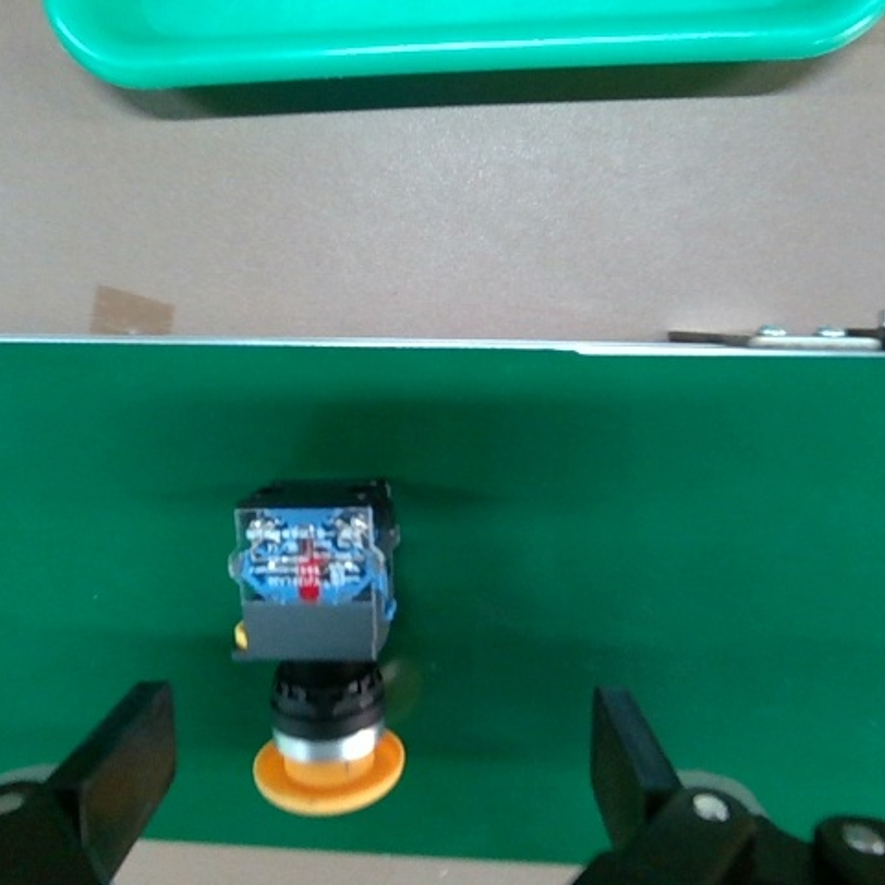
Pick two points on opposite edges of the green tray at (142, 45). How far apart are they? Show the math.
True size: about 22.9 cm
Opposite edges: (65, 44), (841, 44)
Apparent size = 841 - 65 = 776 px
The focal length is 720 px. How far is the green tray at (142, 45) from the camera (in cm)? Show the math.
Depth = focal length * true size / apparent size = 720 * 22.9 / 776 = 21.2 cm
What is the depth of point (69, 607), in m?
0.200
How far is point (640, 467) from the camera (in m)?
0.183
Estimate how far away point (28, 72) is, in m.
0.242
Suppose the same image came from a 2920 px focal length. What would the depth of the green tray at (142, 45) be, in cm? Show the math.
Depth = focal length * true size / apparent size = 2920 * 22.9 / 776 = 86.2 cm
